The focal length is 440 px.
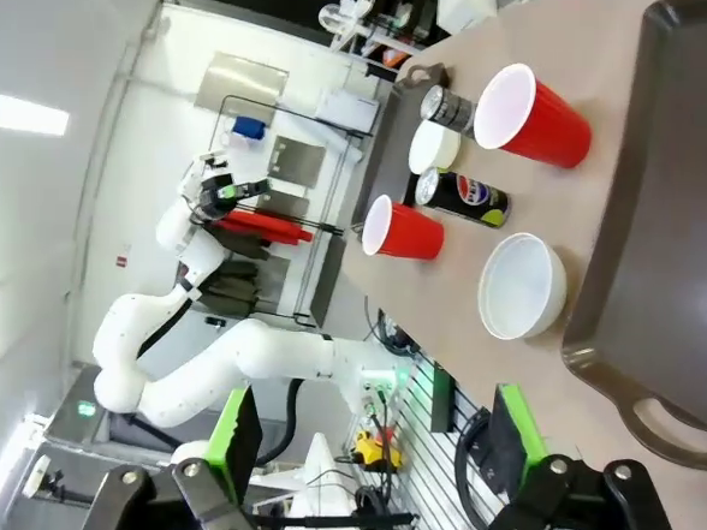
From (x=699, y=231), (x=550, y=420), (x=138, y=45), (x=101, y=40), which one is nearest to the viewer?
(x=699, y=231)

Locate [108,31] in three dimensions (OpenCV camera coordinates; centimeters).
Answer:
(-220.7, -208.6, 308.8)

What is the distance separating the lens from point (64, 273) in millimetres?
3446

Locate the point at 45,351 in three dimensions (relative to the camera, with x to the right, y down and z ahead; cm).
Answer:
(-272.7, 74.8, 312.6)

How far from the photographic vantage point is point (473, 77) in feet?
2.30

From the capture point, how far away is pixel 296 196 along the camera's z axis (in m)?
4.27

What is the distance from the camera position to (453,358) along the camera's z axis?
582 mm

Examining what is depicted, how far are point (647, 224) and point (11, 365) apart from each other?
144.09 inches

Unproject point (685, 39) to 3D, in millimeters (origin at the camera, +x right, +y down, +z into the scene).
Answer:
(321, -223, 294)

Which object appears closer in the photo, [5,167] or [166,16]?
[5,167]

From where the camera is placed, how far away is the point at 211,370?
0.87m

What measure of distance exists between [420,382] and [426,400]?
0.161 ft

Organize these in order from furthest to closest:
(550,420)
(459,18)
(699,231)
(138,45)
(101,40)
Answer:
(138,45) → (101,40) → (459,18) → (550,420) → (699,231)

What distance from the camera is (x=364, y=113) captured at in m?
4.24

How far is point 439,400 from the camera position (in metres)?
0.81

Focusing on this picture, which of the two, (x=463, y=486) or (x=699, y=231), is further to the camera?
(x=463, y=486)

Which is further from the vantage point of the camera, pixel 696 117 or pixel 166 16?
pixel 166 16

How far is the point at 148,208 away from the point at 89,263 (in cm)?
90.4

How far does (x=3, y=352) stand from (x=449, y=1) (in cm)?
366.3

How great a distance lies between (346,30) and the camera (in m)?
2.23

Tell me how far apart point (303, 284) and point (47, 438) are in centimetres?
291.1

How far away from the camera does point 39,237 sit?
2845 mm

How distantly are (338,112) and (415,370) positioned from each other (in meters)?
3.70
